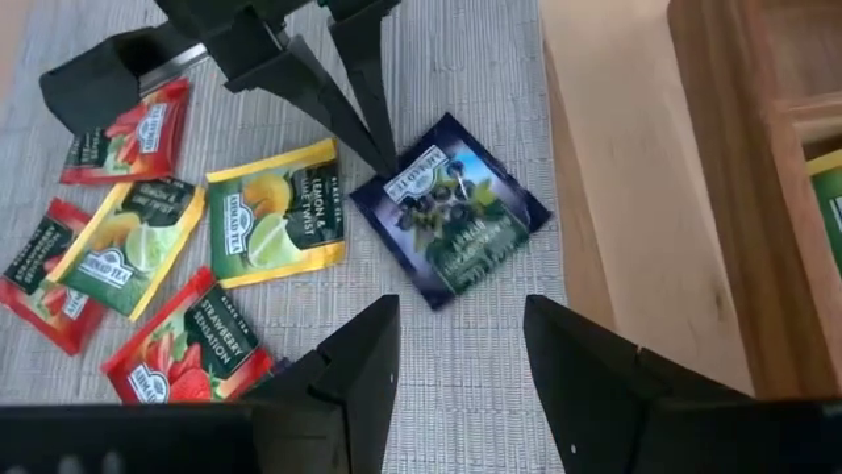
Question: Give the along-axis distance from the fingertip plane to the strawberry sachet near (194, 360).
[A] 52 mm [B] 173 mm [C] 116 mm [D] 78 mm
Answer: [D] 78 mm

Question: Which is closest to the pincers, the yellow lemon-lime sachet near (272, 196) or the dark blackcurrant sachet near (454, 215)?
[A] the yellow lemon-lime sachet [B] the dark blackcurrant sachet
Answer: [B] the dark blackcurrant sachet

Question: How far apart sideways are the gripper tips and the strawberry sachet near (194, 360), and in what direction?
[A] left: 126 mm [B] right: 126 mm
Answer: [A] left: 126 mm

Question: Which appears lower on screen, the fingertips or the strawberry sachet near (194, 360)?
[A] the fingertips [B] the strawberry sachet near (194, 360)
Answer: [B] the strawberry sachet near (194, 360)

